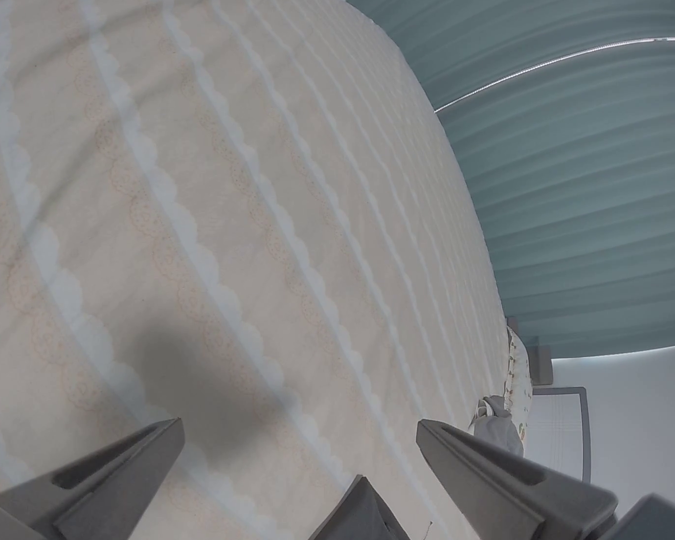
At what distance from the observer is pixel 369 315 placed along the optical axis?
0.261 metres

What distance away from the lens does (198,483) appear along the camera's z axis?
101 millimetres

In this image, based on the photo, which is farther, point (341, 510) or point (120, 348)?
point (341, 510)

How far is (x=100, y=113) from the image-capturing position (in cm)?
10.5

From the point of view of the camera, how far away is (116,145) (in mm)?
111

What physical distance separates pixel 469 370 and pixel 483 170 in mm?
1208

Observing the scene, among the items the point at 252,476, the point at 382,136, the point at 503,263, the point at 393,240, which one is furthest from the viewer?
the point at 503,263

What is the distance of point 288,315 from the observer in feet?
0.602

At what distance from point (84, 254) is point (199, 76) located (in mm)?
172

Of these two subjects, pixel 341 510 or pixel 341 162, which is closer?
pixel 341 510

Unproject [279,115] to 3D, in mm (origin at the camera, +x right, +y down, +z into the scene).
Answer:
(-52, -152, 227)

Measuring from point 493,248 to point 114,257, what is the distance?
1719 millimetres

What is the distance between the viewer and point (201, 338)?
130mm

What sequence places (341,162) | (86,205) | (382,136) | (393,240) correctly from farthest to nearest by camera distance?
(382,136)
(393,240)
(341,162)
(86,205)

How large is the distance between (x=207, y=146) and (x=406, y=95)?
2.402ft

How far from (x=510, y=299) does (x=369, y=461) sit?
1.678 meters

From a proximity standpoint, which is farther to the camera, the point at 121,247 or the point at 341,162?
the point at 341,162

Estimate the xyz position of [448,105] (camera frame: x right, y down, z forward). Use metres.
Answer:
(0.623, -0.899, 1.239)

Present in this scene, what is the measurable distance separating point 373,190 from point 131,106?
0.274m

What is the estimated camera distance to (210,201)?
0.155 m

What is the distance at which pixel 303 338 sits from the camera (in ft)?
0.620

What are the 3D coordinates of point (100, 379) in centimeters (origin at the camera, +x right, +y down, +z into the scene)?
(-11.4, 5.1, 8.3)

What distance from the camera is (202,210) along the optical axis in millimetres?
149
